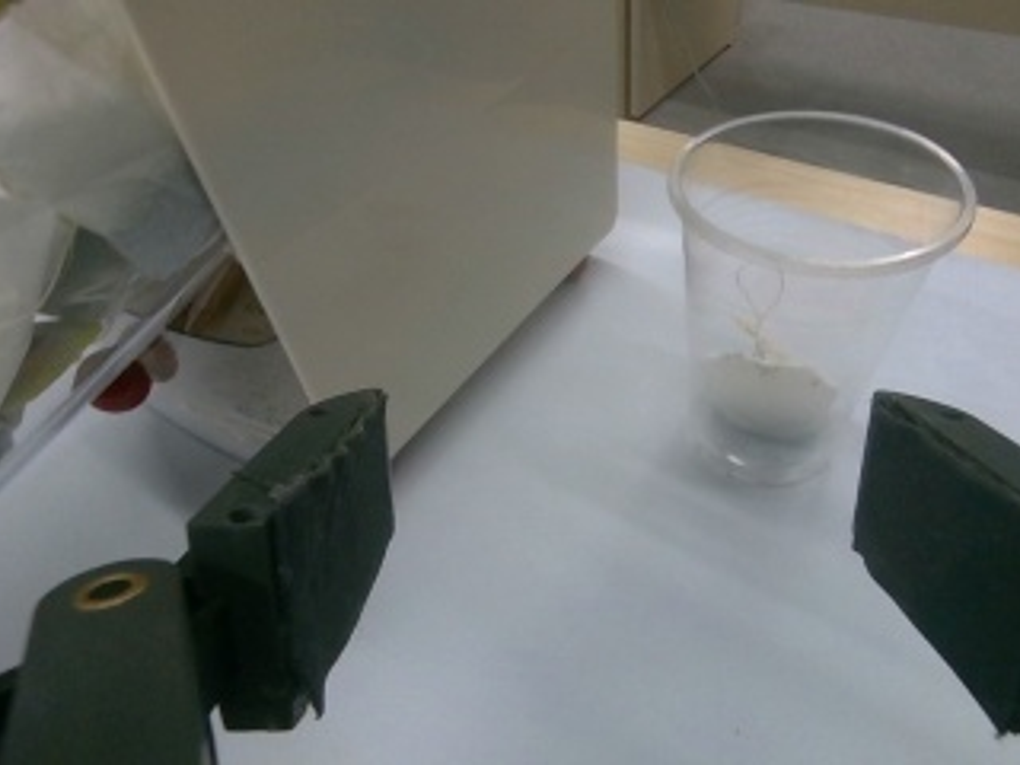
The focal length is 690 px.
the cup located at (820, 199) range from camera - 20.0 cm
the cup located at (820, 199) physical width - 6.0 cm
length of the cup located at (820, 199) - 9.5 cm
